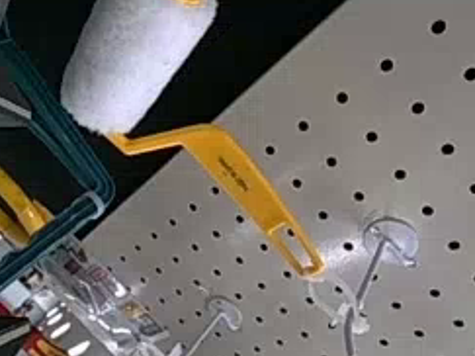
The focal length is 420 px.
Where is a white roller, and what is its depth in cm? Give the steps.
Position in the image: (143, 32)
Edges: (91, 17), (171, 75)
Size in the image = √((171 − 91)² + (75 − 17)²) = 99 px
Physical size ≈ 3.9 cm
Depth = focal length × physical size / size in the image = 420 × 3.9 / 99 = 16.5 cm
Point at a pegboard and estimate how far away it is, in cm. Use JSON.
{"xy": [434, 118], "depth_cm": 23.0}
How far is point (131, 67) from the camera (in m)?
0.172
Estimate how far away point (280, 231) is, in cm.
31.6
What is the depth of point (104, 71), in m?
0.176
